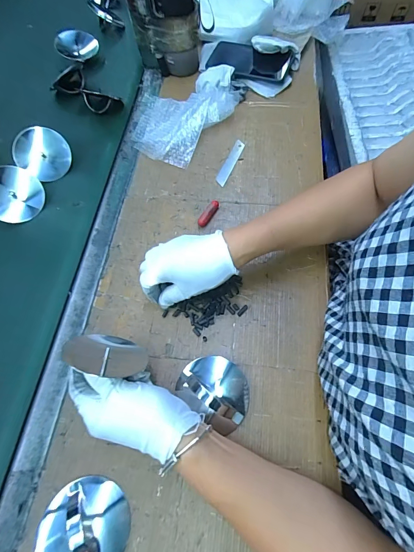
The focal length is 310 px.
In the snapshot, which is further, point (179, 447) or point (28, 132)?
point (28, 132)

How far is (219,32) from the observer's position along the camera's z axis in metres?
0.61

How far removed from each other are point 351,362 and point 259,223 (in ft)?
0.59

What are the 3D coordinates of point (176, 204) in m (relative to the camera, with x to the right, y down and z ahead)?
(-0.048, -0.113, 0.487)

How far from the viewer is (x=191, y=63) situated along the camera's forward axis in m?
0.61

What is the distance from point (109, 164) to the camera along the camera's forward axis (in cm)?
53.7

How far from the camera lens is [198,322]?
402 mm

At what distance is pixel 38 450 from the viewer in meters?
0.35

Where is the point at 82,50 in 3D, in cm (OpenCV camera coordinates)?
(-26.9, -48.8, 66.1)

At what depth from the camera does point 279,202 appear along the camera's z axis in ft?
1.57

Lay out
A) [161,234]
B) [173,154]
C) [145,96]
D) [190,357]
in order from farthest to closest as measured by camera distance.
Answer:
[145,96] > [173,154] > [161,234] > [190,357]

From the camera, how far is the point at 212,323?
0.40 meters

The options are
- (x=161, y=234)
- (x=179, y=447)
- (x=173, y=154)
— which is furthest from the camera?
(x=173, y=154)

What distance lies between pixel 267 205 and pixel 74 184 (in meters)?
0.32

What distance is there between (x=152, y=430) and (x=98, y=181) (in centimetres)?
40.7

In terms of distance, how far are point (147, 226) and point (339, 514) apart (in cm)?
40.4

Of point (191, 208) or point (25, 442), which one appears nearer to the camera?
point (25, 442)

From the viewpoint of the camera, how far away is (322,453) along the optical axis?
0.34 metres

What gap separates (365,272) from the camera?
0.23 m

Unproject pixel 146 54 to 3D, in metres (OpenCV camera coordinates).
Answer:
(-0.119, -0.436, 0.599)

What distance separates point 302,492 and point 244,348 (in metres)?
0.15

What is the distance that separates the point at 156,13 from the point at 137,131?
0.665ft

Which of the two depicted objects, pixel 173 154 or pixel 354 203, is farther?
pixel 173 154
